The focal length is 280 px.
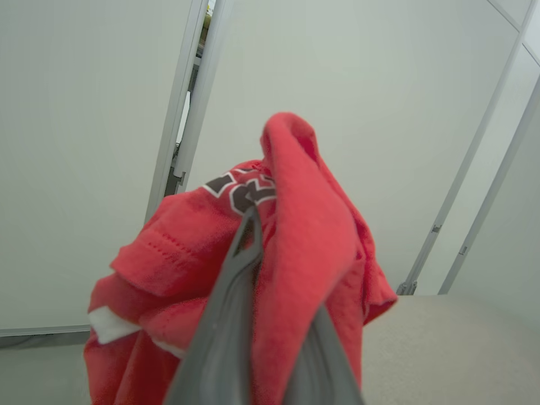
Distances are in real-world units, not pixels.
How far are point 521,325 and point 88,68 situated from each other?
1.134 metres

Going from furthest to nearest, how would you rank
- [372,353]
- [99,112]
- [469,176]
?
[469,176]
[99,112]
[372,353]

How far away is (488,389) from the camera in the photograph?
40.9 cm

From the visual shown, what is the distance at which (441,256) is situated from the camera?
1.180m

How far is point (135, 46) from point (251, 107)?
0.258 metres

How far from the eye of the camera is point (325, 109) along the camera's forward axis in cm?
72.5

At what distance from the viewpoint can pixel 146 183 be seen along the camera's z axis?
1.974ft

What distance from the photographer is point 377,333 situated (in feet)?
1.573

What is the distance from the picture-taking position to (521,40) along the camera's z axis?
89.7cm

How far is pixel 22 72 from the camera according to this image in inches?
17.37

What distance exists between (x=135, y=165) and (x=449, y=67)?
0.970m

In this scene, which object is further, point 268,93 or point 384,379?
point 268,93

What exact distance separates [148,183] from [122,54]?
25.7cm

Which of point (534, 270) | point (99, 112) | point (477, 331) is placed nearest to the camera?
point (99, 112)

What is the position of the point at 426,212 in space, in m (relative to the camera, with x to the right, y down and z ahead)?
(0.631, 0.042, 1.106)

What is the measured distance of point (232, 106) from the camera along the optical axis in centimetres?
62.1

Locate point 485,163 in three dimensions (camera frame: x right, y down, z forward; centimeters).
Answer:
(80.9, -14.5, 101.2)

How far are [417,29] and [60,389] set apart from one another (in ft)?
4.135

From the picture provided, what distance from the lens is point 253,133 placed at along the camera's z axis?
26.26 inches

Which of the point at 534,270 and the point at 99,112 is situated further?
the point at 534,270

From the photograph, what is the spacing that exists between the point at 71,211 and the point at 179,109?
1.010 ft

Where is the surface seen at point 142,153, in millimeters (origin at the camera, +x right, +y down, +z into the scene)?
(-272, -104, 576)

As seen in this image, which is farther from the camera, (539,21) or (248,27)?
(539,21)
